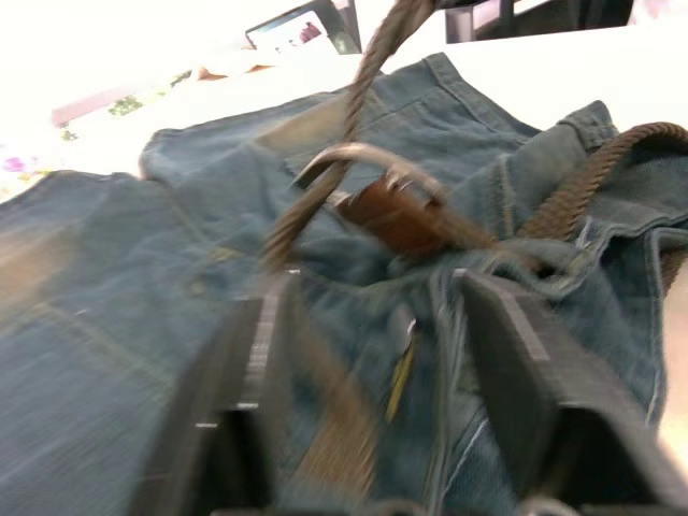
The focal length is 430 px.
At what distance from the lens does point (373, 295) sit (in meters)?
0.168

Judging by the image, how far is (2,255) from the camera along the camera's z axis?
0.969 ft

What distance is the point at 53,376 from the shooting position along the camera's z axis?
0.627 ft

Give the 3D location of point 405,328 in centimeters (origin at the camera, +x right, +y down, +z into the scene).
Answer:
(2.2, 2.5, 14.9)

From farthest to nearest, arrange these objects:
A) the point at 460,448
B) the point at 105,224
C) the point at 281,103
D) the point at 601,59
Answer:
the point at 281,103, the point at 601,59, the point at 105,224, the point at 460,448

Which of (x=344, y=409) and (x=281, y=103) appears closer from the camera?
(x=344, y=409)

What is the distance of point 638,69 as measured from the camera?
0.387 m

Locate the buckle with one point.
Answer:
(366, 177)

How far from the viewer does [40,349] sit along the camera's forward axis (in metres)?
0.207

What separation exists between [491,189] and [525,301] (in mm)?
156

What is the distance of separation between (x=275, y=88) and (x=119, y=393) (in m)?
0.502

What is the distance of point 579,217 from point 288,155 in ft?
0.726

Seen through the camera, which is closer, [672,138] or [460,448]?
[460,448]

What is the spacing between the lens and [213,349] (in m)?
0.072

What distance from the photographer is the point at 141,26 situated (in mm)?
812

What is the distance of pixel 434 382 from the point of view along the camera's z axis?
0.133 meters

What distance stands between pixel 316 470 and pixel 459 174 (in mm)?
207

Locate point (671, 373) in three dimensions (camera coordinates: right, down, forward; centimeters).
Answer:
(11.5, 4.1, 14.5)
